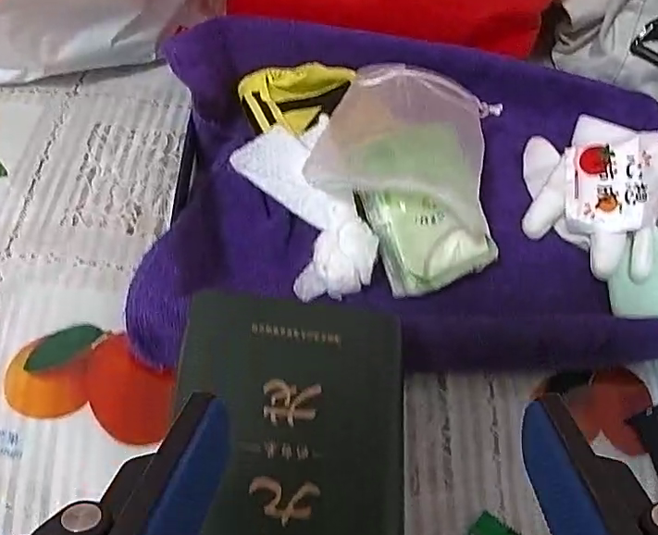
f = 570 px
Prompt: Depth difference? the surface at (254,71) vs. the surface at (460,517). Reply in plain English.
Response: The depth of the surface at (254,71) exceeds that of the surface at (460,517) by 4.2 inches.

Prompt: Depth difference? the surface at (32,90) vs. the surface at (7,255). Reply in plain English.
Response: The depth of the surface at (32,90) exceeds that of the surface at (7,255) by 2.4 inches.

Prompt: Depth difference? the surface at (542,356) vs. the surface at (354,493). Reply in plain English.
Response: The depth of the surface at (542,356) exceeds that of the surface at (354,493) by 3.3 inches.

